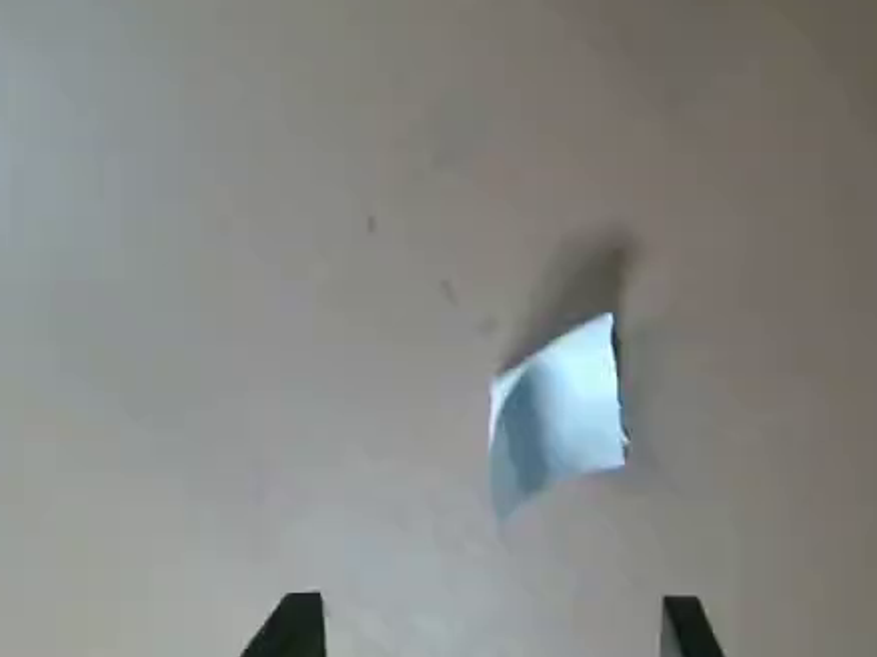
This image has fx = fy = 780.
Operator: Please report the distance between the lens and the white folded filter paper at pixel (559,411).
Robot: 29.2 cm.
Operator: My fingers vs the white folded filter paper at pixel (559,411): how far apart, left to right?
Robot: Right by 1.6 cm.
